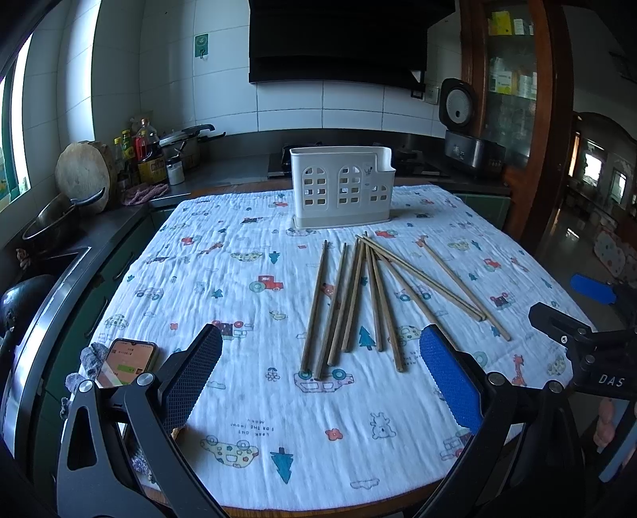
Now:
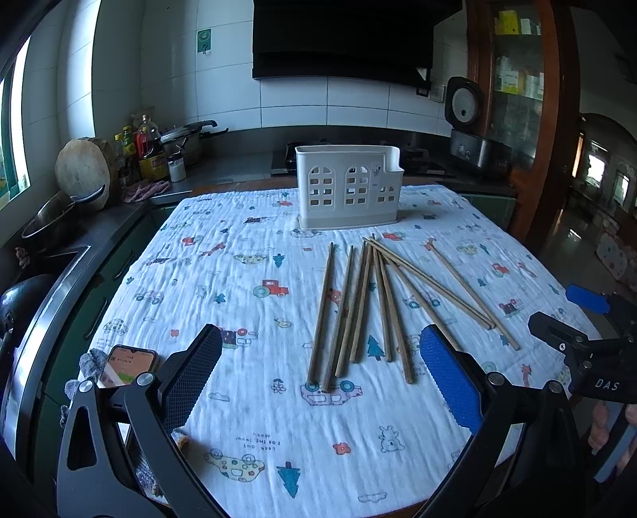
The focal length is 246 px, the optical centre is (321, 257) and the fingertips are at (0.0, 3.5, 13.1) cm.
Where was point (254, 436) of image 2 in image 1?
[249, 422]
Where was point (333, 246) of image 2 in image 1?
[326, 243]
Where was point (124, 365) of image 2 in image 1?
[125, 357]
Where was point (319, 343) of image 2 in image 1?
[313, 333]
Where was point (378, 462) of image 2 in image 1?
[369, 447]
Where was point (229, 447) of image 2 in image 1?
[225, 433]
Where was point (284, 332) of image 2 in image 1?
[278, 324]
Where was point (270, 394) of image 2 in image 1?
[264, 382]
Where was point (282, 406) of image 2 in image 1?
[275, 393]
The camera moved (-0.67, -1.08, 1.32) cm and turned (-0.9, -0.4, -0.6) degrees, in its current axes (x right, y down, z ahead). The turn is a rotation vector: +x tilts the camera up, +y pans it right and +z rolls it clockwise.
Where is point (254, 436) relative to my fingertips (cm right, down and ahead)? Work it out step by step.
Match in image 1: (249, 422)
Lens distortion: too large to triangulate
Depth ~ 16.2 cm
Right of the camera ~ -5.7 cm
Down from the camera ~ 15.1 cm
From the fingertips = (right, down, depth) - fingertips = (-5.7, 15.1, 16.2) - (0.0, 3.5, 13.1) = (-5.7, 11.6, 3.1) cm
Between the fingers? no
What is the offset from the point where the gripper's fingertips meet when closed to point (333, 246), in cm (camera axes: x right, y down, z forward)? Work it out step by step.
Match in image 1: (326, 243)
Lens distortion: small
With the camera's turn undone = (326, 243) rotated by (0.9, 0.4, 0.6) degrees = (328, 239)
Parallax in y = 239 - 246 = -7 px, too small to triangulate
Depth ~ 39.4 cm
Right of the camera = (x - centre x) * depth / focal length = (333 - 321) * 39.4 / 246 = 1.9 cm
Down from the camera = (y - centre y) * depth / focal length = (246 - 257) * 39.4 / 246 = -1.8 cm
From the fingertips = (right, down, depth) - fingertips = (1.9, -1.8, 39.4) - (0.0, 3.5, 13.1) = (1.9, -5.3, 26.3) cm
Between the fingers? no
